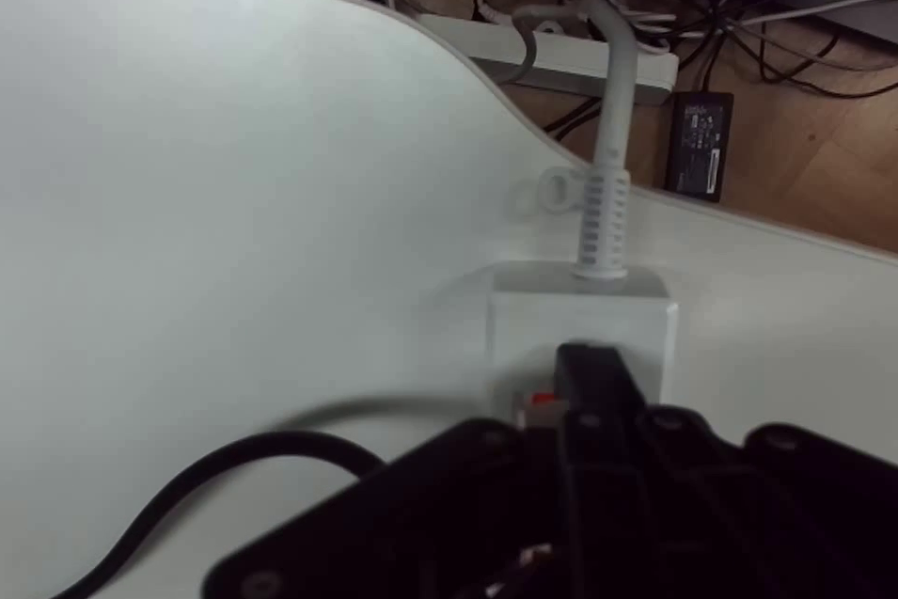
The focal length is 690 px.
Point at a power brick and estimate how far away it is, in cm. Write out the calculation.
Location: (698, 149)
Edge pixels: (668, 142), (727, 148)
Apparent size = √((727 − 668)² + (148 − 142)²) = 59 px
Physical size ≈ 7.3 cm
Depth = focal length × physical size ÷ apparent size = 690 × 7.3 ÷ 59 = 85.4 cm
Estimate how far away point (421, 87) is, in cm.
19.7
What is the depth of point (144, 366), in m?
0.231
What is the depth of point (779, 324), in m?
0.214
